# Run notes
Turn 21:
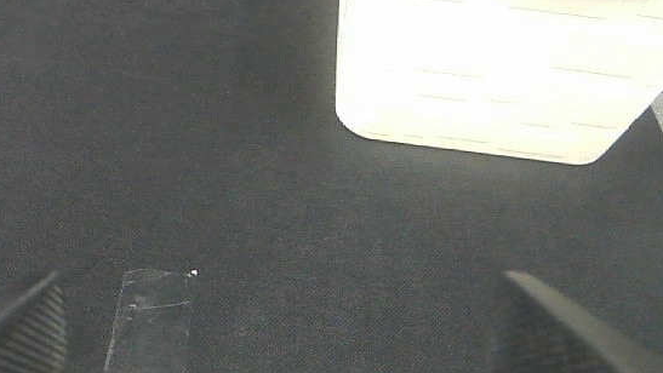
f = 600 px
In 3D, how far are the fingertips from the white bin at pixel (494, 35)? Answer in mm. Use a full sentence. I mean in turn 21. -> The Euclidean distance from the gripper fingertips to the white bin at pixel (494, 35) is 301 mm.
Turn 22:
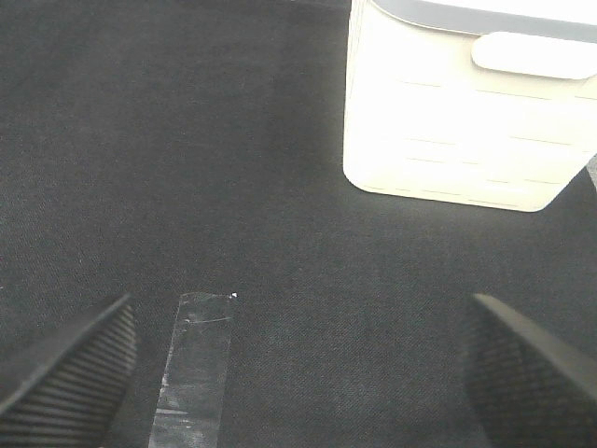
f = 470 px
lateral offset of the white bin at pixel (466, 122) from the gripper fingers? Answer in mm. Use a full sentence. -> Relative to the jaws, the side-to-side position of the white bin at pixel (466, 122) is 141 mm to the right.
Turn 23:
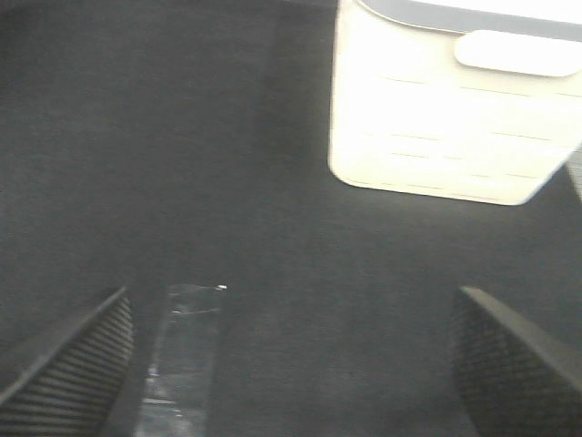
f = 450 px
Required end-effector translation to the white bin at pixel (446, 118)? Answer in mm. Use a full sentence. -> Measured from the fingertips in the gripper frame, the white bin at pixel (446, 118) lies 134 mm to the right, 2 mm up and 274 mm forward.
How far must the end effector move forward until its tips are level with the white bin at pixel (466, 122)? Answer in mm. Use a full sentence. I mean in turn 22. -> Along the gripper's pointing direction, the white bin at pixel (466, 122) lies ahead of the fingertips by 273 mm.
